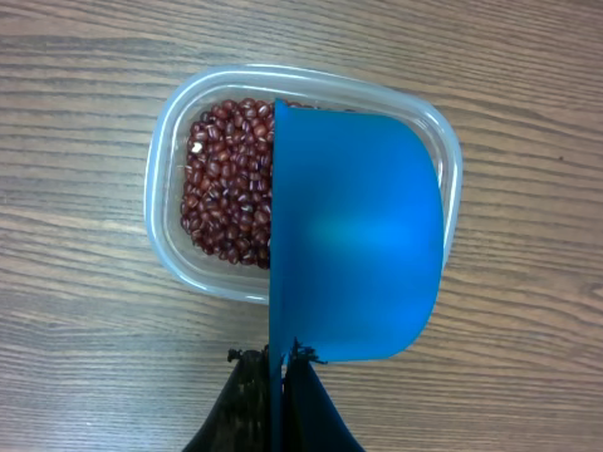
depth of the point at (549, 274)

around 12.4 inches

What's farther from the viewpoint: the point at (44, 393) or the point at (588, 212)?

the point at (588, 212)

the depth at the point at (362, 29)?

around 10.8 inches

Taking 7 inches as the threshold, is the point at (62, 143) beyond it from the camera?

yes

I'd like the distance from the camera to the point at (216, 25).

around 10.1 inches

